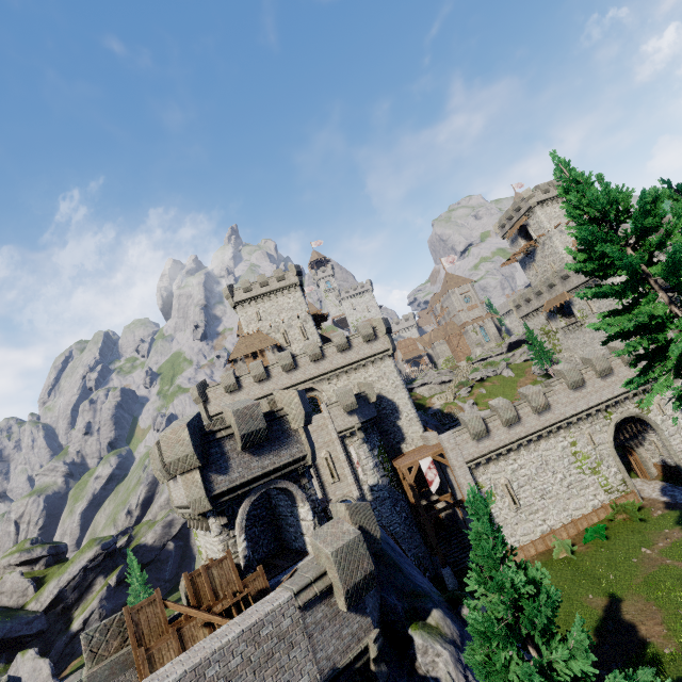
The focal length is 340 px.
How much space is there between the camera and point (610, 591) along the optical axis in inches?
803

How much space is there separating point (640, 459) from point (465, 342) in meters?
46.2

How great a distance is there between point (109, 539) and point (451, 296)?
78.4 metres

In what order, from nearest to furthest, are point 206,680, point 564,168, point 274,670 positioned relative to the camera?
point 206,680
point 274,670
point 564,168

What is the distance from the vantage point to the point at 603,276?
13.0 m

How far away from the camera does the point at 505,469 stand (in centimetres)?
2848

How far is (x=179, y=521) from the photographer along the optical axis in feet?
220

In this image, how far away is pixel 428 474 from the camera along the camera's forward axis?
93.1 ft

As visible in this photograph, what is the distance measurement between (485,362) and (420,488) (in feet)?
142

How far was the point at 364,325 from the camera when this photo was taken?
36375 mm

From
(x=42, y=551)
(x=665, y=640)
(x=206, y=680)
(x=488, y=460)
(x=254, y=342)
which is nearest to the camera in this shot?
(x=206, y=680)

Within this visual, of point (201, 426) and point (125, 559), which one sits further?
point (125, 559)

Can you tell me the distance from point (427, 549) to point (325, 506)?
1784cm

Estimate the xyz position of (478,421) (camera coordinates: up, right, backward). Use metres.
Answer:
(-6.69, 11.47, -28.34)

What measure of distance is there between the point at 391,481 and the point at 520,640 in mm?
22688

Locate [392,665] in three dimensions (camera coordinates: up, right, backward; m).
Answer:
(-11.32, 1.80, -11.90)

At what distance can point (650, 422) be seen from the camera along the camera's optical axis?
30.0 metres

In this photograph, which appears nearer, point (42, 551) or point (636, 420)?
point (636, 420)

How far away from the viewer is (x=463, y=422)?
28969 mm

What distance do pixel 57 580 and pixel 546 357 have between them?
8134 centimetres

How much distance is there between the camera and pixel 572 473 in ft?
94.2

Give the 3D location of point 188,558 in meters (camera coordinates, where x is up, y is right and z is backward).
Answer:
(-42.54, -29.85, -66.56)

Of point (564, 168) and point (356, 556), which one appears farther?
point (564, 168)
